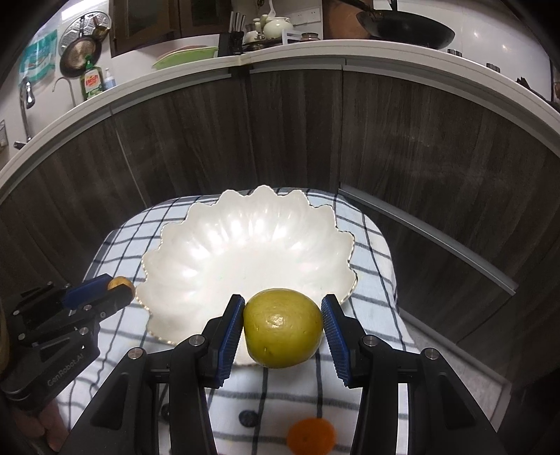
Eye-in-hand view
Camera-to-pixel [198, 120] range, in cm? 56.2cm
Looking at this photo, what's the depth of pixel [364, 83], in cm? 35.0cm
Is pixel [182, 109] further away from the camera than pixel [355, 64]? yes
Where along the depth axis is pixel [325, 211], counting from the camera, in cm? 30.0cm
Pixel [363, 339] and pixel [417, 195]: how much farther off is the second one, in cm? 34.6cm
